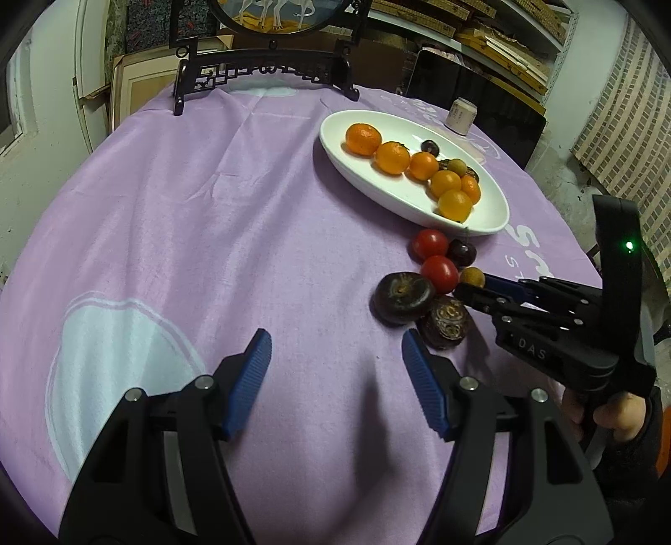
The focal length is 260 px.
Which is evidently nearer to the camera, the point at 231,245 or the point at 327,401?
the point at 327,401

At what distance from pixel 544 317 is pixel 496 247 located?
0.167 m

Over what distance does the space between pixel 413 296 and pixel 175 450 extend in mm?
171

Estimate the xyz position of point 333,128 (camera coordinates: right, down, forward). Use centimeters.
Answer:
(-0.2, -16.9, 28.4)

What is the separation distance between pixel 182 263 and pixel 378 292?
137 mm

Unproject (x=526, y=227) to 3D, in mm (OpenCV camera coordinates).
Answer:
(297, -61, 317)

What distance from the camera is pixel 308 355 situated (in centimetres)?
14.4

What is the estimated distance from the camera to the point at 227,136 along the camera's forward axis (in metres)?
0.274

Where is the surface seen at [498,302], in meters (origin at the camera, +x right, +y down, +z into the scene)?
(0.114, 0.025, 0.152)

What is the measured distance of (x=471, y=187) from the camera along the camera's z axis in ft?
0.869

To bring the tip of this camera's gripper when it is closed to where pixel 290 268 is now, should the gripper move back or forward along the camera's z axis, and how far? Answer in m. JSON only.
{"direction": "forward", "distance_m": 0.047}

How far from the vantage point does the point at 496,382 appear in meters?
0.158

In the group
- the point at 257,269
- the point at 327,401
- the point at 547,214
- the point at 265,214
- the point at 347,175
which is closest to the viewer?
the point at 327,401

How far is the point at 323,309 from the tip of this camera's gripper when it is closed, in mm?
37

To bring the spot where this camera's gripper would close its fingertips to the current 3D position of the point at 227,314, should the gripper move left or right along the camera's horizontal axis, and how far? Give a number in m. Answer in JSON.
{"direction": "left", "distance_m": 0.063}

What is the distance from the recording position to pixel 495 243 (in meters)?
0.268

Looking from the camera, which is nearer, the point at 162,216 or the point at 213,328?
the point at 213,328

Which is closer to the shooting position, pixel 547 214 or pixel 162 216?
pixel 162 216

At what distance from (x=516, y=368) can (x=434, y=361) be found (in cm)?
15.1

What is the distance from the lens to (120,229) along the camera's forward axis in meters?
0.159

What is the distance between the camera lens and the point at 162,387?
103 mm

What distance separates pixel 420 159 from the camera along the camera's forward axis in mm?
271

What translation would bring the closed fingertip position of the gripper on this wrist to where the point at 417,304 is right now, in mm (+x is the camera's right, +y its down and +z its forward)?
(54, -10, 30)

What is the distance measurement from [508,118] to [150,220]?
1.642m

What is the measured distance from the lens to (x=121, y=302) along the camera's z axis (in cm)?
12.5

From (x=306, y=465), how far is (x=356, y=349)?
0.077 metres

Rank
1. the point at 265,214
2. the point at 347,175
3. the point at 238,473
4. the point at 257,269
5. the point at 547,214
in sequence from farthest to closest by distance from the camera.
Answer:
the point at 547,214 > the point at 347,175 > the point at 265,214 > the point at 257,269 > the point at 238,473
